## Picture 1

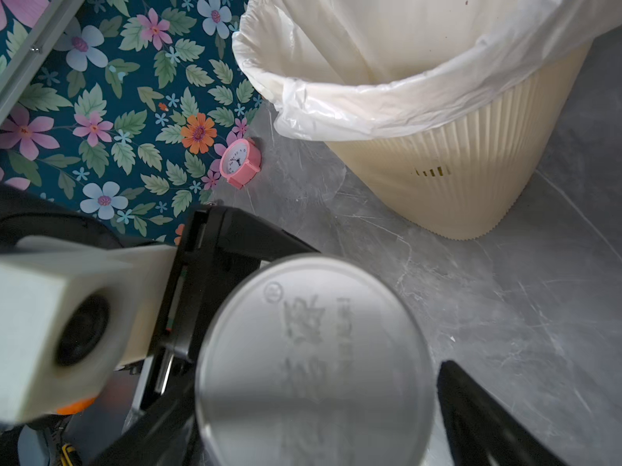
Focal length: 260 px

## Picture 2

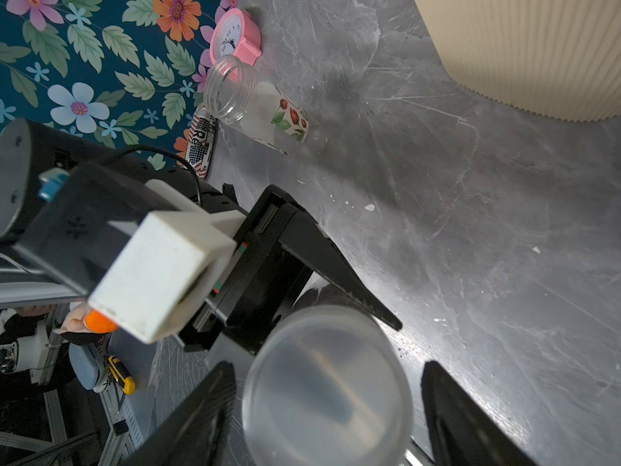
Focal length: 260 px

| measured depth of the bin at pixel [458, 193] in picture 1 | 0.223 m |
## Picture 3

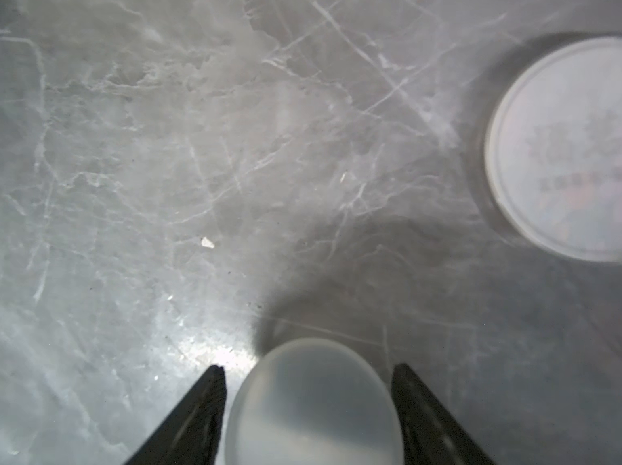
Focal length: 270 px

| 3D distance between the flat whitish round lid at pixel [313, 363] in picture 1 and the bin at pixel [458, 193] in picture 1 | 0.207 m |
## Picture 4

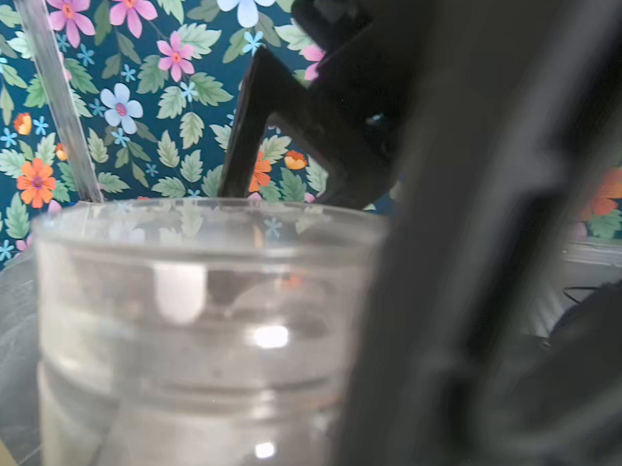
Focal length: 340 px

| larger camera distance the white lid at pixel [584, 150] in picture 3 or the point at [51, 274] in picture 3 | the point at [51, 274] in picture 3 |
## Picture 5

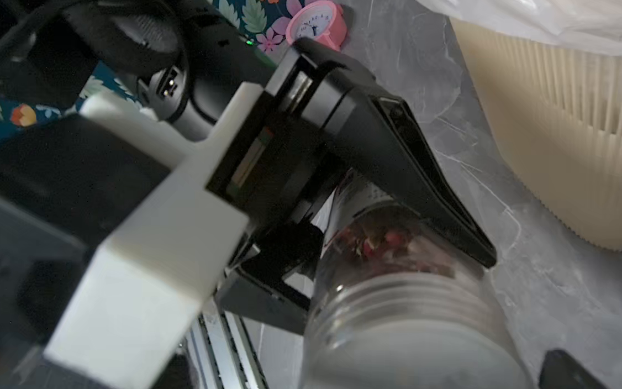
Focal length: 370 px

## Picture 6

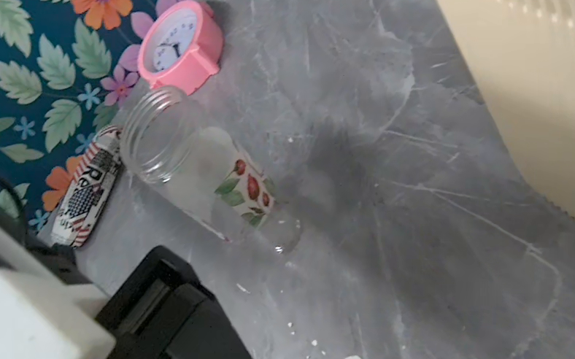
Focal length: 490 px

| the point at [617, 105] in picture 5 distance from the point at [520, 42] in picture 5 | 0.054 m |
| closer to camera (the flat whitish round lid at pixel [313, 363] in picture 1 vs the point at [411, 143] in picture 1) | the flat whitish round lid at pixel [313, 363] in picture 1 |
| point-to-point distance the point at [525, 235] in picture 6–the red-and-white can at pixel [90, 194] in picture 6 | 0.462 m |
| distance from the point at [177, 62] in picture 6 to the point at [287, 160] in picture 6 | 0.196 m |
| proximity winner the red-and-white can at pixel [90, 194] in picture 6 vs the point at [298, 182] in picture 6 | the point at [298, 182] in picture 6 |
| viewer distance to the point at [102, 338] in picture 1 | 0.084 m |
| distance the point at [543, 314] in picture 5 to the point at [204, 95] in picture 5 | 0.341 m |
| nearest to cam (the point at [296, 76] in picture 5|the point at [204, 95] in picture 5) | the point at [296, 76] in picture 5 |
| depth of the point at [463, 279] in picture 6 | 0.358 m |
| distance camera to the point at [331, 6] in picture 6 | 0.563 m |
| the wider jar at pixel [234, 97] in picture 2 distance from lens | 0.278 m |
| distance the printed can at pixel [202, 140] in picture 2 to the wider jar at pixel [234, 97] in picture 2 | 0.292 m |
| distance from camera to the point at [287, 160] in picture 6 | 0.492 m |
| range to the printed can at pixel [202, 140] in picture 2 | 0.532 m |
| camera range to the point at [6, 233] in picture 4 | 0.485 m |
